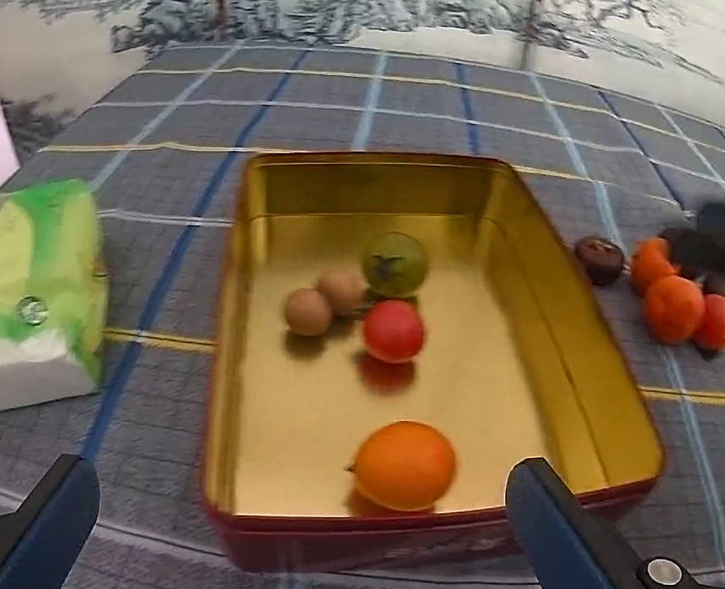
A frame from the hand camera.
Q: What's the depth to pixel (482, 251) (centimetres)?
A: Roughly 33.9 cm from the viewpoint.
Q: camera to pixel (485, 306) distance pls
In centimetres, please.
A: Somewhere near 30.2 cm.
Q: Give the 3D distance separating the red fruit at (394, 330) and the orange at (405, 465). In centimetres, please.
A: Roughly 7.6 cm.
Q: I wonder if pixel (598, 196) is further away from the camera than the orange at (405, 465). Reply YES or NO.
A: YES
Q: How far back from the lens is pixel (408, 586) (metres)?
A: About 0.179 m.
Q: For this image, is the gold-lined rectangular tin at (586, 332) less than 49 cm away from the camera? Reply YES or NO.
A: YES
